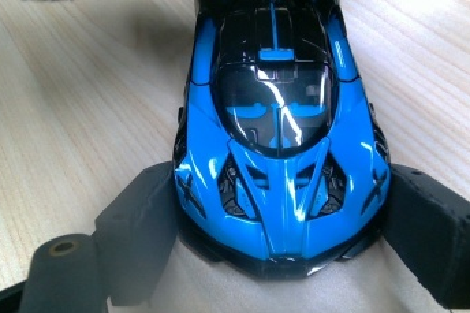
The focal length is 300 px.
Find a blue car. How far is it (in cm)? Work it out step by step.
Position in the image: (282, 153)
Opposite edges: (176, 138), (384, 138)
Span in the image = 384 - 176 = 208 px
Actual span ≈ 5.9 cm
Distance from the camera = focal length · actual span / span in the image = 300 · 5.9 / 208 = 8.5 cm
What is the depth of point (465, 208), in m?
0.06
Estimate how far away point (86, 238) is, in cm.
6.2
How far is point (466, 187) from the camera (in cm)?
11.0
